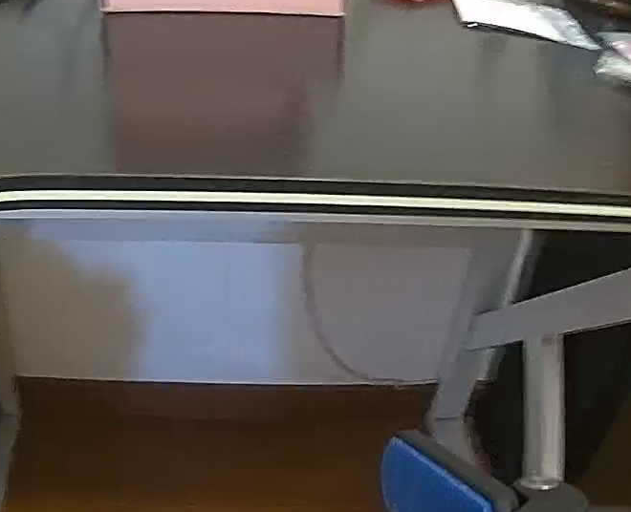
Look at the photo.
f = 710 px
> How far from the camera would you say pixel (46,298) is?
99.7 centimetres.
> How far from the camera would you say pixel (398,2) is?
56.9 centimetres.
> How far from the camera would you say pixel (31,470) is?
98.9 centimetres.
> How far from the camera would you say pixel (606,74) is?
45.8 centimetres.
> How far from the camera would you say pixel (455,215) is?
30.4 centimetres.
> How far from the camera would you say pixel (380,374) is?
117.2 centimetres.
